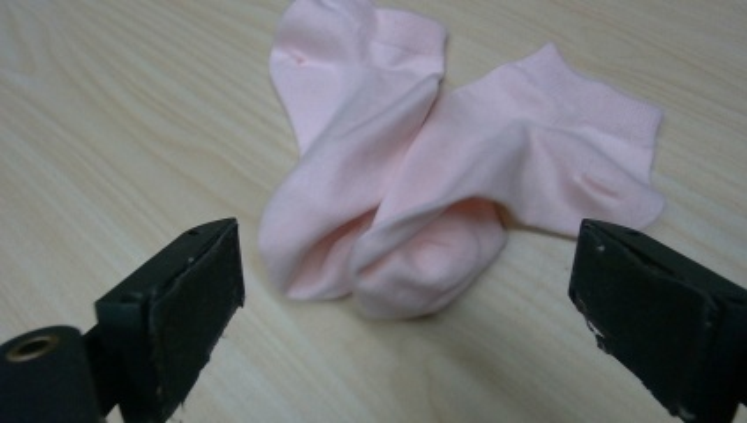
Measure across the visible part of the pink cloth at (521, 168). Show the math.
Actual size ≈ 14.9 cm
Opposite edges: (302, 154), (647, 177)
Size in pixels = √((647 - 302)² + (177 - 154)²) = 346 px
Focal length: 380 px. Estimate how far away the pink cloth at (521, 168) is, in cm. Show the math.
Distance from the camera = focal length × actual size / size in pixels = 380 × 14.9 / 346 = 16.4 cm
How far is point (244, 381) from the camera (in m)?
0.159
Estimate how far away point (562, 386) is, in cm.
14.2
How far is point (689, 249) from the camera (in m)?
0.150
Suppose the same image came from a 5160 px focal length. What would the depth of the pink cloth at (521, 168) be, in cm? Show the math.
Distance from the camera = focal length × actual size / size in pixels = 5160 × 14.9 / 346 = 222.2 cm
